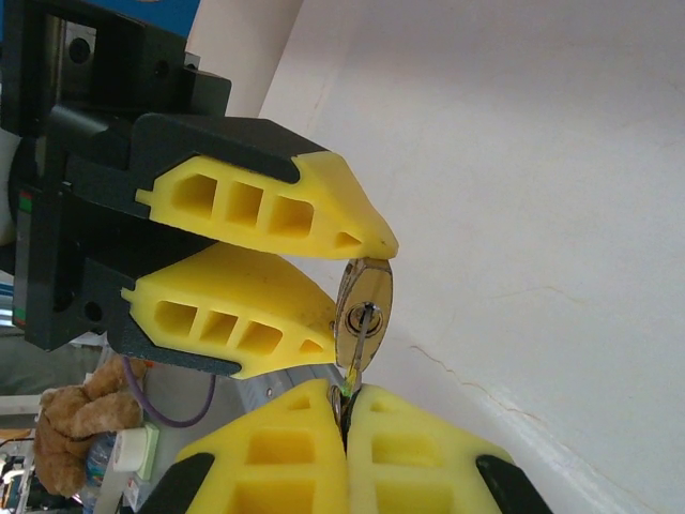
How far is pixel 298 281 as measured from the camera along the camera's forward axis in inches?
5.46

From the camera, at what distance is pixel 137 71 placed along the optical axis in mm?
115

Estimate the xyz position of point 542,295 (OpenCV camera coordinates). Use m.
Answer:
(0.106, 0.020, 0.219)

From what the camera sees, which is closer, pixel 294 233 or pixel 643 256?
pixel 294 233

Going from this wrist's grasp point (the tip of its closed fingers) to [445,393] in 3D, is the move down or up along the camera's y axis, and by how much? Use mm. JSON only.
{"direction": "down", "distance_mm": 49}

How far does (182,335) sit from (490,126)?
238mm

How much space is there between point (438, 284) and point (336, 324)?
0.18m

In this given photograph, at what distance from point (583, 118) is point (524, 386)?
0.14m

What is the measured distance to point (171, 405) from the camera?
2.189ft

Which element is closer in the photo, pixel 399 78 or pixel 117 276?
pixel 117 276

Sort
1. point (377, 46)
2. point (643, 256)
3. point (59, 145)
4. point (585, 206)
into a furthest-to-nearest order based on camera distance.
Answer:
point (377, 46) → point (585, 206) → point (643, 256) → point (59, 145)

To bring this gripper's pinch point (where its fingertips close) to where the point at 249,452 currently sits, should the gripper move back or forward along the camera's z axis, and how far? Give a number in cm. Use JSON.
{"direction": "back", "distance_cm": 2.8}

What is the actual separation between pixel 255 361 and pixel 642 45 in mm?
237

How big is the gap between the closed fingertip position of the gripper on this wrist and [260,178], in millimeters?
56

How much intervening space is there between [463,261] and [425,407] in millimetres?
95

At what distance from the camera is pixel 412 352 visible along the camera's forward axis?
283 millimetres

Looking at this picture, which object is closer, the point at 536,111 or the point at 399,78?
the point at 536,111

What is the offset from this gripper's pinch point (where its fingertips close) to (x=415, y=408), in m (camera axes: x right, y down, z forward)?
(0.013, -0.005, -0.015)

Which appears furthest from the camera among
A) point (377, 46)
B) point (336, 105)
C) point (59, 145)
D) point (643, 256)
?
point (336, 105)

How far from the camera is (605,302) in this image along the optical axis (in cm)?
19.3

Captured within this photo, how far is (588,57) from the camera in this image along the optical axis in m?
0.23

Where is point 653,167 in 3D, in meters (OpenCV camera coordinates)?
(0.143, -0.041, 0.190)

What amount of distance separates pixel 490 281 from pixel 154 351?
19.1 cm

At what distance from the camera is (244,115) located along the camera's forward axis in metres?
0.70

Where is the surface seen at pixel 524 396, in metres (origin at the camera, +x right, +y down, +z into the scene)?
(0.094, 0.071, 0.214)

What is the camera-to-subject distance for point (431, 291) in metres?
0.28

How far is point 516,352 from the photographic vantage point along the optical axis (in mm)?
223
